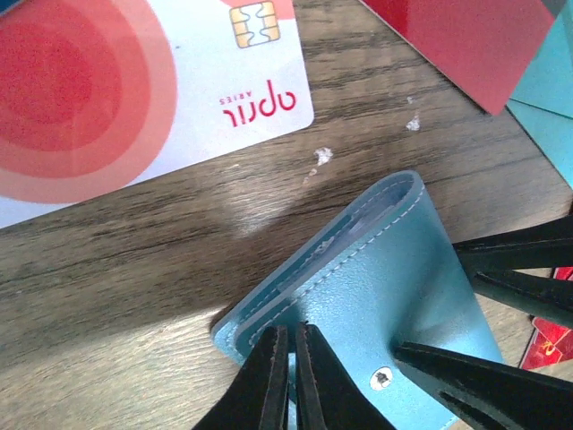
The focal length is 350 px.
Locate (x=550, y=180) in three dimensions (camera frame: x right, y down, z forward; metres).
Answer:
(0.111, -0.016, 0.149)

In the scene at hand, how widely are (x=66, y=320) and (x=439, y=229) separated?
0.353ft

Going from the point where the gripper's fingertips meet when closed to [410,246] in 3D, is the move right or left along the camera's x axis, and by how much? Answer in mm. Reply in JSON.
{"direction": "right", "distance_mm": 34}

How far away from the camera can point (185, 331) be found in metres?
0.105

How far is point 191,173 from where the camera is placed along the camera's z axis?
9.1 centimetres

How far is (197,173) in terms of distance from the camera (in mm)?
91

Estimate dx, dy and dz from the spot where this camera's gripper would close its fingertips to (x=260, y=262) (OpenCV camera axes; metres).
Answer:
(-0.010, -0.021, 0.012)

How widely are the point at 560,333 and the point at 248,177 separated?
203 mm

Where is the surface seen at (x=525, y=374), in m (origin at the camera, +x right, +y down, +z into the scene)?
(0.055, 0.037, 0.082)

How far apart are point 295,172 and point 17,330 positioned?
83 mm

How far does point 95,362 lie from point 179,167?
61 mm

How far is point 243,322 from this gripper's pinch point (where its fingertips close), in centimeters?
1.5

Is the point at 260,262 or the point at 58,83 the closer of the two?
the point at 58,83

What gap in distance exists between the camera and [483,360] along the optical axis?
0.091m

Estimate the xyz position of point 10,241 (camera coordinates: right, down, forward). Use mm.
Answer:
(-65, 5, 80)

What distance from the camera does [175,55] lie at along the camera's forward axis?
0.080 metres

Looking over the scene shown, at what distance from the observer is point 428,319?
11.5 cm

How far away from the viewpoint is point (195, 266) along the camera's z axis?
10.0 cm

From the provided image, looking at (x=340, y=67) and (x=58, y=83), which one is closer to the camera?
(x=58, y=83)

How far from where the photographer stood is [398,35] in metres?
0.100

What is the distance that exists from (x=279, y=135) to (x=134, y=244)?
4.8 cm

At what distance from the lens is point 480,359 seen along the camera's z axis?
0.092 meters

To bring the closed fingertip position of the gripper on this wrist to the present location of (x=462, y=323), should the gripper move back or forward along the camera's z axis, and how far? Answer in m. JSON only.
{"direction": "forward", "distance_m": 0.029}

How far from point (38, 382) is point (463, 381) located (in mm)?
113
